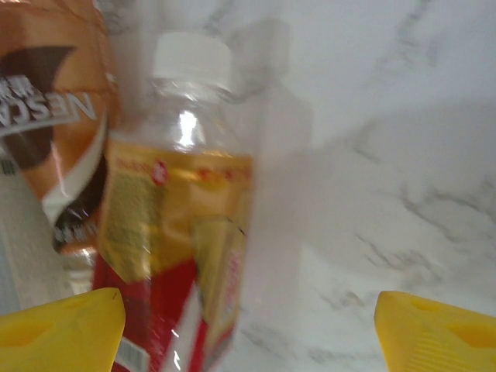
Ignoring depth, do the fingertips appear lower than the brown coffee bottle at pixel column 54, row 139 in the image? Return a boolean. true
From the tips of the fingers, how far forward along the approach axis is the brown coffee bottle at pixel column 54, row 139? 5.8 centimeters
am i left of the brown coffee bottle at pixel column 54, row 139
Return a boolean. false
